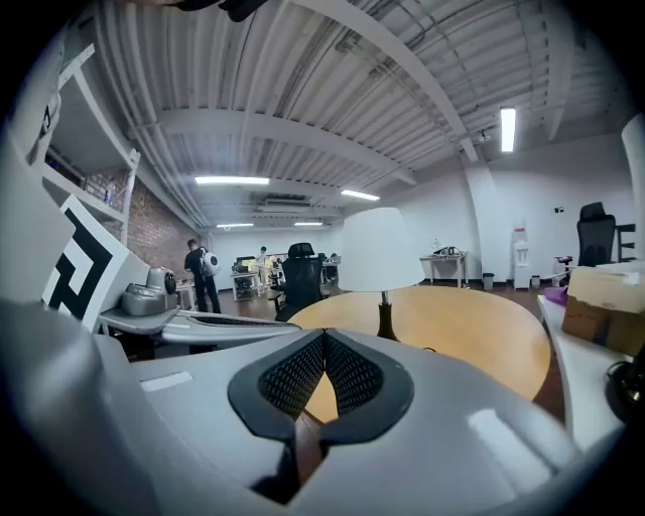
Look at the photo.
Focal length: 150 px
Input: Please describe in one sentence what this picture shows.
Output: A wide-angle view from a robot's gripper shows an open-plan office or workshop with a round table, a lamp, office chairs, desks and people in the background.
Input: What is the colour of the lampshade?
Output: White
Input: Is the distance from the camera to the lamp @ <382, 263> greater than the distance to point <381, 187>?
Output: no
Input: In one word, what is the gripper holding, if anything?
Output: Nothing
